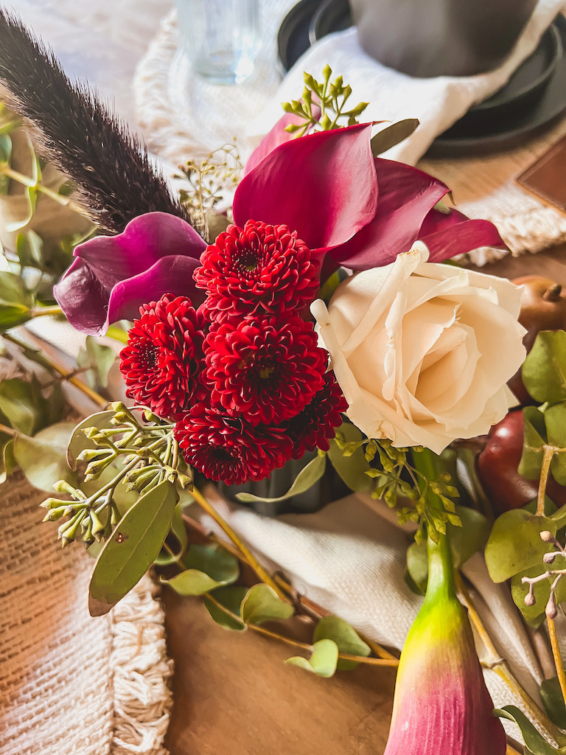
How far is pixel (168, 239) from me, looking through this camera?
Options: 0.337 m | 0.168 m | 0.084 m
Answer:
0.337 m
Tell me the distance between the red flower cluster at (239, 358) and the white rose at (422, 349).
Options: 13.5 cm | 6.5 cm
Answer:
6.5 cm
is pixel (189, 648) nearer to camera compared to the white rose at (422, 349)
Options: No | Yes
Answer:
No
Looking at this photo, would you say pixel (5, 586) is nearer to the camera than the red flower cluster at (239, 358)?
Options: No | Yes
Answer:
No
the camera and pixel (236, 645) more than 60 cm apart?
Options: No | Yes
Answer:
No
